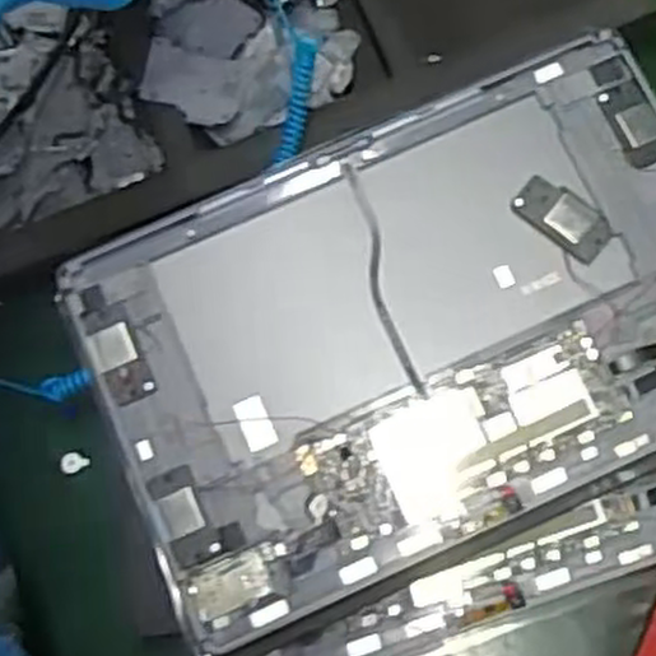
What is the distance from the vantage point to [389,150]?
1.323 feet

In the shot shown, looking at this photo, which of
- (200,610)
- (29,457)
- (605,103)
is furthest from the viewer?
(29,457)

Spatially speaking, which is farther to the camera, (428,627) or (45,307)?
(45,307)

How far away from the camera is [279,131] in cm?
46.4

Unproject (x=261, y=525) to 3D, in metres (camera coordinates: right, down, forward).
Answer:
(-0.025, 0.076, 0.371)

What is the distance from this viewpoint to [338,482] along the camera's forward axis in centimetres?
37.2

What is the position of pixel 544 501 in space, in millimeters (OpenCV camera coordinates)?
(82, 66, 361)

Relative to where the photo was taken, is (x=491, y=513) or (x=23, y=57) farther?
(x=23, y=57)

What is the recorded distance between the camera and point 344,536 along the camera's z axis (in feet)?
1.207

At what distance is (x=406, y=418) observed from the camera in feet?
1.234

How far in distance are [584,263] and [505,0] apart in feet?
0.536

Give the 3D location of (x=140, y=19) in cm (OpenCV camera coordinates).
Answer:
(-9.5, -15.7, 49.2)

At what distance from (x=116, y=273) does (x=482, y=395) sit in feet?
0.517

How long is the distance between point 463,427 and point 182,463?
110 mm

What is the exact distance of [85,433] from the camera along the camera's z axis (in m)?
0.463

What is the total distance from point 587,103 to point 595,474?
0.155 meters

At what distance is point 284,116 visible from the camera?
1.528 ft

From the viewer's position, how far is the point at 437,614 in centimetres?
38.5

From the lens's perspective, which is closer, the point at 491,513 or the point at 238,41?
the point at 491,513

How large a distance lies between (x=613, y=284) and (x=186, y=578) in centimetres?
20.2

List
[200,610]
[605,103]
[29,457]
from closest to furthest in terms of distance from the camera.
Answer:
[200,610], [605,103], [29,457]

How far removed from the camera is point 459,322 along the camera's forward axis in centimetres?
38.6

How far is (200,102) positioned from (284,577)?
0.751ft
